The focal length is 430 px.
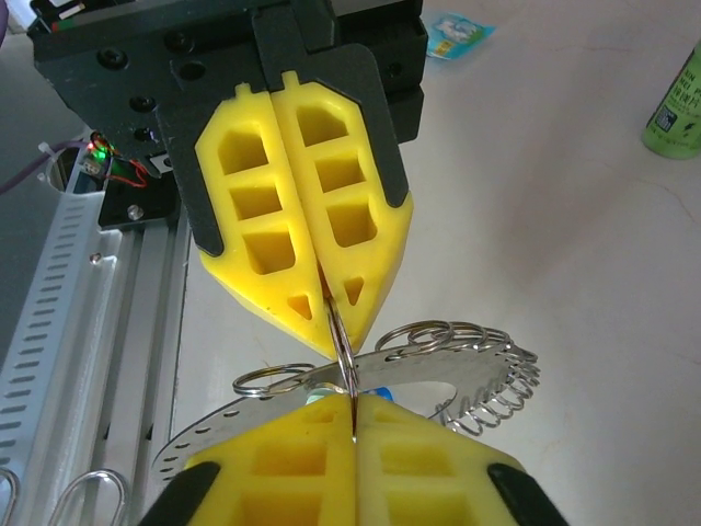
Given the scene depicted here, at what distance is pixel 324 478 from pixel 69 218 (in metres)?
0.424

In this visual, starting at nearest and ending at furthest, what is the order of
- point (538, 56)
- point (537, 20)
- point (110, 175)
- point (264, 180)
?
point (264, 180), point (110, 175), point (538, 56), point (537, 20)

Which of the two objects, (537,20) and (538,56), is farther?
(537,20)

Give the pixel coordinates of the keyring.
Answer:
[467,334]

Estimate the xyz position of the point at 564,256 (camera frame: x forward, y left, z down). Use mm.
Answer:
(331, -167, -5)

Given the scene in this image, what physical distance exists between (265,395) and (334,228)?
0.047 meters

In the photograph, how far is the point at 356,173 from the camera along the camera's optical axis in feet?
0.339

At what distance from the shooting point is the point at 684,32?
48.6 centimetres

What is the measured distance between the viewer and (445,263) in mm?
336

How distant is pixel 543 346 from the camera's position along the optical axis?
11.51 inches

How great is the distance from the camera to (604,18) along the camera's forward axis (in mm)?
515

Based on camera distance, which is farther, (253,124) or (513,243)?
(513,243)

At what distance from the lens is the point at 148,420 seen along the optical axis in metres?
0.286

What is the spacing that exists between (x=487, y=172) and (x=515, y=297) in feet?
0.422

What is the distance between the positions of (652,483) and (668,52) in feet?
1.504

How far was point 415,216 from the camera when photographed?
0.365 m

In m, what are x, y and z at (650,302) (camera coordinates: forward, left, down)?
(0.305, -0.216, 0.029)

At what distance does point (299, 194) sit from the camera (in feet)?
0.325
